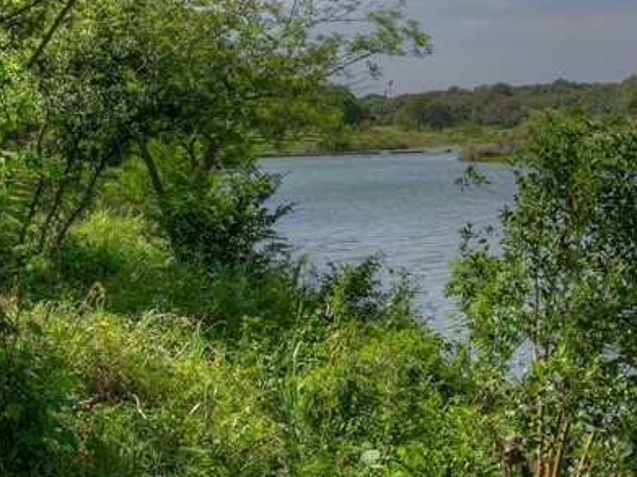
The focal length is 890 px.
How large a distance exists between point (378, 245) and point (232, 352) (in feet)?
25.2

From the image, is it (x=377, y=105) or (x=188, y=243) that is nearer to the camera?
(x=188, y=243)

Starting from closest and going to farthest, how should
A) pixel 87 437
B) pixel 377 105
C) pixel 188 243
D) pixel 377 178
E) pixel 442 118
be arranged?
pixel 87 437
pixel 188 243
pixel 377 105
pixel 442 118
pixel 377 178

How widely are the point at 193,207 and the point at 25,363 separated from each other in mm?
6590

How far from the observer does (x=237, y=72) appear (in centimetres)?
987

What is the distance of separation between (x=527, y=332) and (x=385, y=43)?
26.0 ft

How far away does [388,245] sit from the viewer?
14120 millimetres

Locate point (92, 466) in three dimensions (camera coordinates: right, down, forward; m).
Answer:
(-1.02, 1.03, 4.36)

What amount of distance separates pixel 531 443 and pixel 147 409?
211cm

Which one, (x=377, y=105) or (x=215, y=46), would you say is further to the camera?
(x=377, y=105)

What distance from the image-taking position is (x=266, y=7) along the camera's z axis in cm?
1120

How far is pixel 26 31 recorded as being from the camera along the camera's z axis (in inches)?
276

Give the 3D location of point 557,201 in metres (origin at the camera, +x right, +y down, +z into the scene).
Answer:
(1.33, -0.21, 4.82)

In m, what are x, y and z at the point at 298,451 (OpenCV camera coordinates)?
(-0.08, 1.07, 4.67)

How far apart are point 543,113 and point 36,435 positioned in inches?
120

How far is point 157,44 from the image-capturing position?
8855mm

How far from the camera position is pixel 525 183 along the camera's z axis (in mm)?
4947

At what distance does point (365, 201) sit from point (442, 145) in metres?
15.8

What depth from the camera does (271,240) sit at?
38.1ft

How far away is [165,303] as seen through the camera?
8394 mm

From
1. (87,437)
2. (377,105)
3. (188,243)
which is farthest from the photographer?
(377,105)

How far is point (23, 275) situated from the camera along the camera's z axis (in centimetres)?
671

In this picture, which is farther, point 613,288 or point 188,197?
point 188,197
